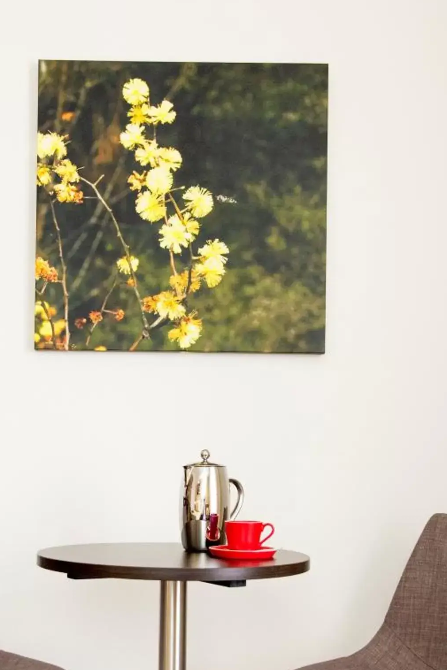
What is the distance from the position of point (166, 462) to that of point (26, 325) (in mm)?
575

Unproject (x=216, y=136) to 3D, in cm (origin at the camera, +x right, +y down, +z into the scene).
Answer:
(-2, -57, 314)

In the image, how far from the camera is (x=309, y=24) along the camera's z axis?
321cm

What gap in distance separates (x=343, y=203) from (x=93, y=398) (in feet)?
3.05

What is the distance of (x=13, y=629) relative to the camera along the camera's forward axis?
2.99m

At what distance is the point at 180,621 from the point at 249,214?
1.28 meters

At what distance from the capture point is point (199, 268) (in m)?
3.08

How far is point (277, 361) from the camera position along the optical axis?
3.09 meters

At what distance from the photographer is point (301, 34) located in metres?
3.21

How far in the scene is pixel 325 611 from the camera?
3.03 m

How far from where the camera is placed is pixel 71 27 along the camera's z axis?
125 inches

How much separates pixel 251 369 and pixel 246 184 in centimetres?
54

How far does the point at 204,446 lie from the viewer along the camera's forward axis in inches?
120

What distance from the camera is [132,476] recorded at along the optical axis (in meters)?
3.04

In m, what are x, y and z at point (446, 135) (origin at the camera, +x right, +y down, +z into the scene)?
(0.65, -0.58, 3.19)

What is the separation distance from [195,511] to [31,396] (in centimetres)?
84

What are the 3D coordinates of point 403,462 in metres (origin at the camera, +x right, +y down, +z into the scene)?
(0.53, 0.37, 3.08)

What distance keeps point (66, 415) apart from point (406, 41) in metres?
1.48
